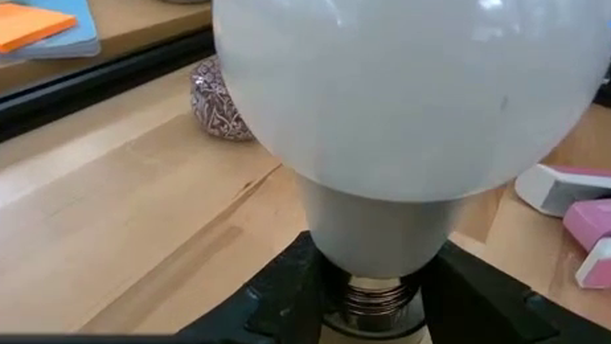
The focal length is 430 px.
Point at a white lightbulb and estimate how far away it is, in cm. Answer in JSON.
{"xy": [414, 46], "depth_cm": 5.3}
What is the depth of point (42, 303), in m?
0.18
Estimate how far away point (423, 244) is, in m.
0.08
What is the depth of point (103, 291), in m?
0.19
